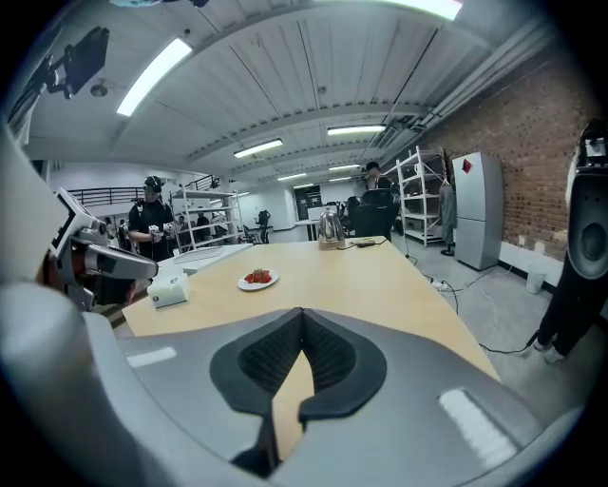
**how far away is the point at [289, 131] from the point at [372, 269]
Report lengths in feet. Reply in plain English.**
~11.6 ft

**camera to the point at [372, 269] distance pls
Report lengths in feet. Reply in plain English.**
Close to 1.5 ft.

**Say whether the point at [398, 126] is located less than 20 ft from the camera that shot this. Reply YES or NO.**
YES

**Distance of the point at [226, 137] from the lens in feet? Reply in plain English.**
About 8.2 ft.

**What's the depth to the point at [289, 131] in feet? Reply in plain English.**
About 9.3 ft from the camera.

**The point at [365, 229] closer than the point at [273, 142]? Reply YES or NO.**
YES

